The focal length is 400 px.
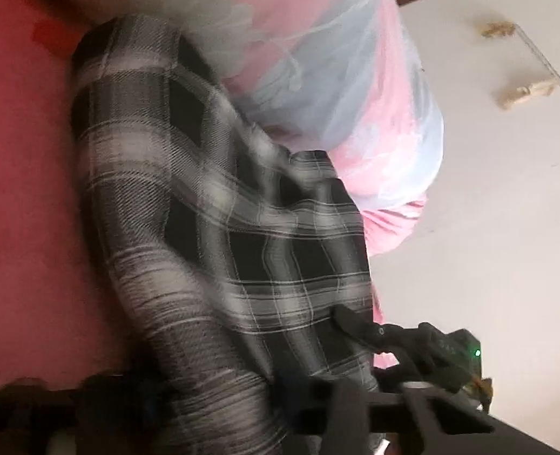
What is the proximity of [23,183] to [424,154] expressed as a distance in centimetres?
64.3

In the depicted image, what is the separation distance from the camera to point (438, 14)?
1594mm

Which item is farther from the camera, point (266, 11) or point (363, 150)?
point (363, 150)

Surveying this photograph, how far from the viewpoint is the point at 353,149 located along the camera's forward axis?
470 millimetres

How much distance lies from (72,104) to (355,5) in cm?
25.0

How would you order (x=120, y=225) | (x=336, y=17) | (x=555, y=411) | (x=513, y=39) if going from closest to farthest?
(x=120, y=225) → (x=336, y=17) → (x=555, y=411) → (x=513, y=39)

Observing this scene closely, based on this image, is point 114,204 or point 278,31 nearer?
point 114,204

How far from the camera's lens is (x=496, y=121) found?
55.08 inches

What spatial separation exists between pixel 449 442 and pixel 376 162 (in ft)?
1.640

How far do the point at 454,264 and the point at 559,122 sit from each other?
0.746 metres

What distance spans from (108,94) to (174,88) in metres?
0.029

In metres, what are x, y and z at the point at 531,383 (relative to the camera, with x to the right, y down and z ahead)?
(0.901, 0.511, 1.147)

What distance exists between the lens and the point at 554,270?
1.203 m

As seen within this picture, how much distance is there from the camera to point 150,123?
14.4cm

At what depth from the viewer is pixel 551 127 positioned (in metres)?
1.306

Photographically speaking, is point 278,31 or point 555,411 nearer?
point 278,31

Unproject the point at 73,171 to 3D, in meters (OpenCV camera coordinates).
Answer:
(-0.075, -0.022, 0.135)

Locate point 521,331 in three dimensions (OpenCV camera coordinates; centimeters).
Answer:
(86.2, 33.8, 120.9)

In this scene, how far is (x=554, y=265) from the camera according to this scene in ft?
3.962

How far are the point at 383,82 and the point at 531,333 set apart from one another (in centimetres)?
120.3

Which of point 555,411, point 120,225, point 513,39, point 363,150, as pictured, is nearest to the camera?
point 120,225

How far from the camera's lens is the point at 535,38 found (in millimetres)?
1375

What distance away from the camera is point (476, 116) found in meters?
1.435
